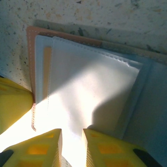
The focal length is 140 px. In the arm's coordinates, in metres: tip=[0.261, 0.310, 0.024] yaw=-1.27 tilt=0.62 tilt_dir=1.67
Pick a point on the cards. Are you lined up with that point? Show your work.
Cards: at (47, 69)
Spot straight below the gripper: (76, 131)
Gap right in the image: about -0.026 m
Gap up in the image: about 0.042 m
Image right, in the arm's axes = (cos(yaw), sin(yaw)) = (cos(-1.27), sin(-1.27)) = (0.296, -0.955)
Image up, in the arm's axes = (-sin(yaw), cos(yaw)) = (0.955, 0.296)
Move = gap right * image right + gap up * image up = -0.026 * (0.296, -0.955) + 0.042 * (0.955, 0.296) = (0.032, 0.037) m
Goal = tip + move = (0.261, 0.310) + (0.032, 0.037) = (0.293, 0.347) m
Distance to move = sqrt(0.032^2 + 0.037^2) = 0.049 m
Lined up (within 0.02 m)? 0.049 >= 0.02, so no
